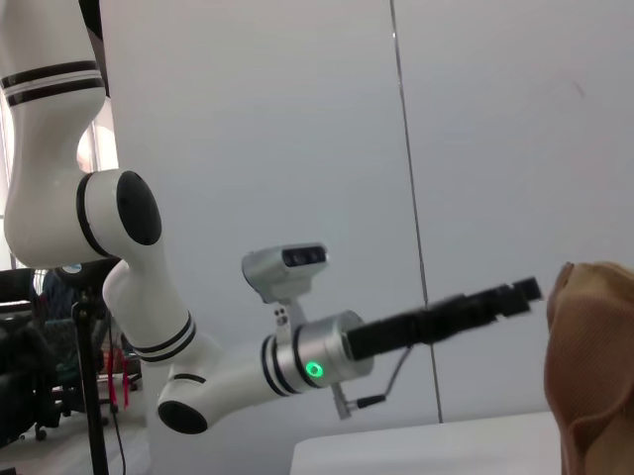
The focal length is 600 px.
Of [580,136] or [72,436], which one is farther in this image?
[72,436]

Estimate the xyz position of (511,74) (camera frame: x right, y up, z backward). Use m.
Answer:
(0.252, 0.220, -0.810)

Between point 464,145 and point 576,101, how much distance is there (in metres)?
0.16

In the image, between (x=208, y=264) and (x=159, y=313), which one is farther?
(x=208, y=264)

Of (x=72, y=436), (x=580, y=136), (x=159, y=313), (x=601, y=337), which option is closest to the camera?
(x=601, y=337)

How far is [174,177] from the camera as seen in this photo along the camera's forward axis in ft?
2.72

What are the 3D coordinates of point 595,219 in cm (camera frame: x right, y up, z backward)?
(36.2, 2.6, -80.5)

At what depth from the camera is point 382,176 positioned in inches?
32.02

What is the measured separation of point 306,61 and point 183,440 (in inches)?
21.54

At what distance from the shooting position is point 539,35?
2.655 ft

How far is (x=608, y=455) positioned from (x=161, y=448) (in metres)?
0.65

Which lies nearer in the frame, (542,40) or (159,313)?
(159,313)

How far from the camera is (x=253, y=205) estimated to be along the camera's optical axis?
32.35 inches

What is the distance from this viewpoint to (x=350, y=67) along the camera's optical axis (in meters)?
0.82

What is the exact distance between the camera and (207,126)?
825mm

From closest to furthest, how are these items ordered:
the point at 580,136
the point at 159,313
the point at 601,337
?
the point at 601,337
the point at 159,313
the point at 580,136

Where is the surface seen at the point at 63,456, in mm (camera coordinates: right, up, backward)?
(-1048, -880, -2443)

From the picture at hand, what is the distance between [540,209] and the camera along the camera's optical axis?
2.647 ft

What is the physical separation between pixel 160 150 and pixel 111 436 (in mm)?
2137

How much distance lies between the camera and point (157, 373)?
32.91 inches

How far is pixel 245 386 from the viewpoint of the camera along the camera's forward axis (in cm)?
52.7

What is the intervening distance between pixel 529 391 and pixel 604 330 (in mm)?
523

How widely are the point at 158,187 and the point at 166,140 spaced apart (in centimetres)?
6.6
